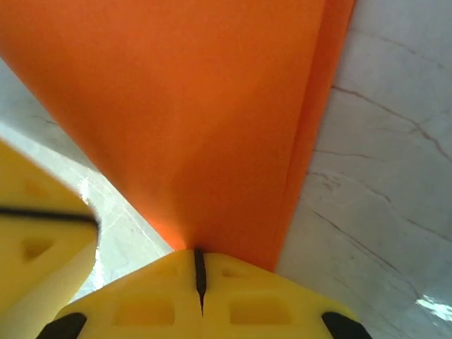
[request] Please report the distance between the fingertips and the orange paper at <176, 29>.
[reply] It's 61 mm.
